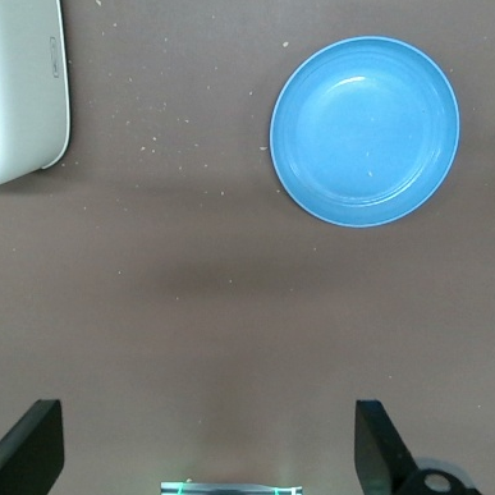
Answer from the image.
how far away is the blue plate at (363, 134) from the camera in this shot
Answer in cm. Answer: 53.6
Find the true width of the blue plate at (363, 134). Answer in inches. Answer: 7.8
